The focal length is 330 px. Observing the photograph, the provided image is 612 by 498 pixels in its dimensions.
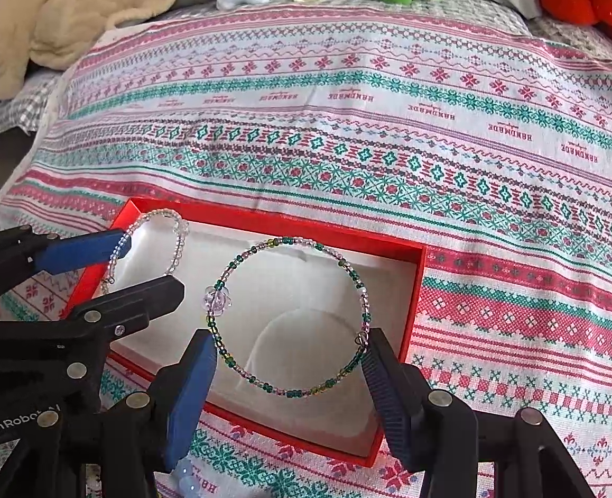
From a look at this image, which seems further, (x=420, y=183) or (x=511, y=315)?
(x=420, y=183)

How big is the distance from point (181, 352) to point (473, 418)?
0.456 ft

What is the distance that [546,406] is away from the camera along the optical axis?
124 millimetres

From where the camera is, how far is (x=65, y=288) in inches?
8.40

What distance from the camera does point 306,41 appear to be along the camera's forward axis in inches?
12.11

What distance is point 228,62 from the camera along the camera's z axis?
333mm

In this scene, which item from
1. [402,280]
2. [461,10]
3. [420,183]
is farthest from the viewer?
[461,10]

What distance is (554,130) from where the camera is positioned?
21.1 centimetres

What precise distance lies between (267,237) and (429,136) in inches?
6.34

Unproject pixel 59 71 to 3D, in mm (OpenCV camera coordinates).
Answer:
(-743, -551, 666)

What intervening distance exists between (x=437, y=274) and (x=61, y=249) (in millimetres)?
220

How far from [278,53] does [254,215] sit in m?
0.250

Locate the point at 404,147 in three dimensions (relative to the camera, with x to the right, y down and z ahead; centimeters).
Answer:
(7.4, -7.7, 23.0)

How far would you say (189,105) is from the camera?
0.325 metres

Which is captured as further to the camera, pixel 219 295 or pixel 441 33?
pixel 441 33

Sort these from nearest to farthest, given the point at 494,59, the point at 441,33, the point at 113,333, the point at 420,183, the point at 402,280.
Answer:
1. the point at 113,333
2. the point at 402,280
3. the point at 420,183
4. the point at 494,59
5. the point at 441,33

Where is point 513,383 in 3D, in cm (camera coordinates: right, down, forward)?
(11.3, 7.2, 13.9)

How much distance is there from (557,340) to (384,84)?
0.246 meters

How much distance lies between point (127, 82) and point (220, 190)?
31.5cm

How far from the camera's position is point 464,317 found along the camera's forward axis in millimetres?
169

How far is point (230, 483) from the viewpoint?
137 mm

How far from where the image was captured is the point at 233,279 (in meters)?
0.167

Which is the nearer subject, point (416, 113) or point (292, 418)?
point (292, 418)
